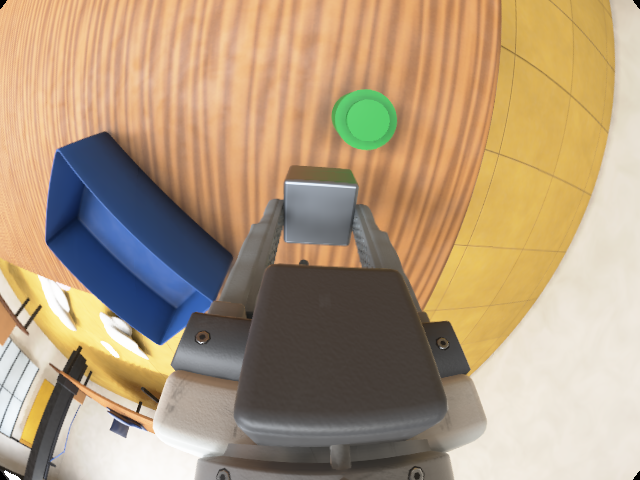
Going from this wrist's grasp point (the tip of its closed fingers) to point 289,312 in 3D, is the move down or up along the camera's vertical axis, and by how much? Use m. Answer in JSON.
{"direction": "down", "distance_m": 0.032}

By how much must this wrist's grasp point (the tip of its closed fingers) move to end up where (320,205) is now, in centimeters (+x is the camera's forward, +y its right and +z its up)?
(-1.6, 0.1, 0.2)

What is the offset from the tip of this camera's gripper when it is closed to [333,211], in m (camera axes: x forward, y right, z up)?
(-0.013, 0.010, -0.001)

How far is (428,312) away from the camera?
5.361ft

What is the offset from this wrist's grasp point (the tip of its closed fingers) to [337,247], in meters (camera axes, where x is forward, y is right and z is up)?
(0.177, 0.026, -0.031)

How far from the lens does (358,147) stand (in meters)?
0.215

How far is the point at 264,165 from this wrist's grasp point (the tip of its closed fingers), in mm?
148

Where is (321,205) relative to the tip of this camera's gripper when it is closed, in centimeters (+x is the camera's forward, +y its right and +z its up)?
(-1.6, 0.2, 0.2)

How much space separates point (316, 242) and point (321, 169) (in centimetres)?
5.3

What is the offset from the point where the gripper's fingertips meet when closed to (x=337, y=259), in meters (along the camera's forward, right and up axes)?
(0.189, 0.027, -0.049)

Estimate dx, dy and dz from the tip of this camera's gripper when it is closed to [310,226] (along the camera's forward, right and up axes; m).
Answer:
(-0.008, -0.006, -0.011)

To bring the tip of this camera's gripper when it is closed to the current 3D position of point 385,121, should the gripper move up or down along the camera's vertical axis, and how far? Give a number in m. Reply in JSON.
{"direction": "up", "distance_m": 0.089}

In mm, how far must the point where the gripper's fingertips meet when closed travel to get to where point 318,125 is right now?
141

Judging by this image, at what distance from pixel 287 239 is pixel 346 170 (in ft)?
0.218

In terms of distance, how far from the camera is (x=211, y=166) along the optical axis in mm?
274

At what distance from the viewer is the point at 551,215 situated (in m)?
1.175

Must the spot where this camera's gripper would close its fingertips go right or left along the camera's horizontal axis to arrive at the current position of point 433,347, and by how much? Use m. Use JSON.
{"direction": "right", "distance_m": 0.033}

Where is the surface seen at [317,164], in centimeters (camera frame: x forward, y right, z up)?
(27.9, -0.3, 9.2)

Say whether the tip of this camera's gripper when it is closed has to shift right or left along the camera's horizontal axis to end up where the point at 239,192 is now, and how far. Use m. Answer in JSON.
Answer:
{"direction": "left", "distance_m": 0.105}

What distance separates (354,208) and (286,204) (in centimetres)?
4.4
